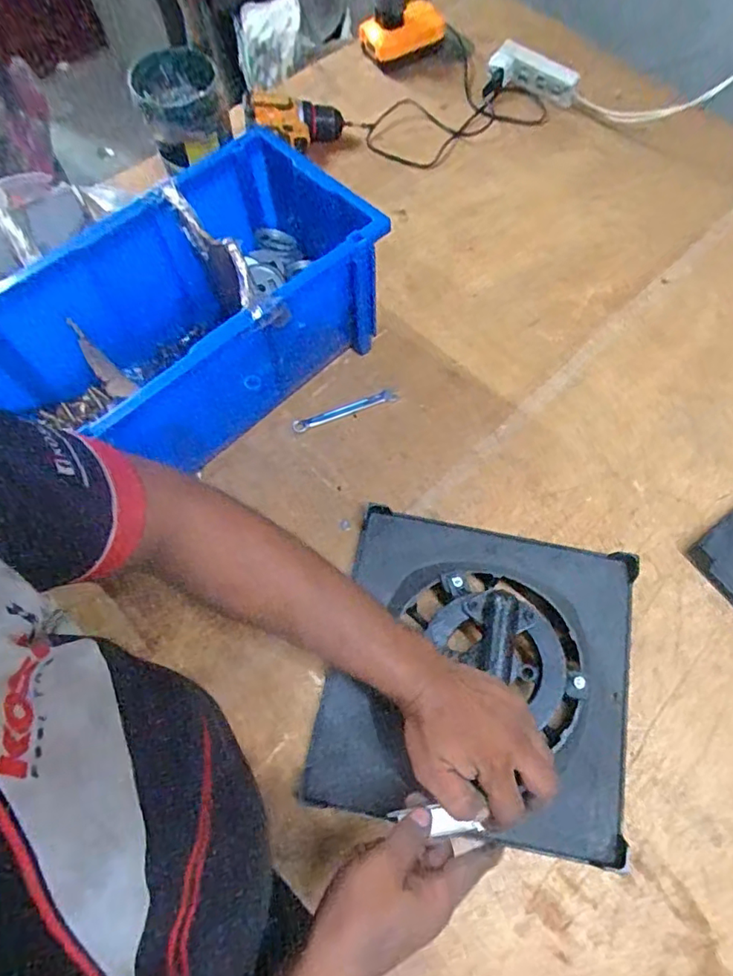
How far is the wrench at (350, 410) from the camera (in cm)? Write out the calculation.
Edge pixels: (292, 430), (396, 394)
Actual size across the view ≈ 13.4 cm
Size in pixels = √((396 − 292)² + (430 − 394)²) = 110 px
Focal length ≈ 550 px
Distance = focal length × actual size ÷ size in pixels = 550 × 13.4 ÷ 110 = 67.0 cm
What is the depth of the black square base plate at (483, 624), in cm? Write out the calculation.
Edge pixels: (321, 690), (625, 756)
Actual size across the view ≈ 29.3 cm
Size in pixels = √((625 − 321)² + (756 − 690)²) = 311 px
Distance = focal length × actual size ÷ size in pixels = 550 × 29.3 ÷ 311 = 51.8 cm
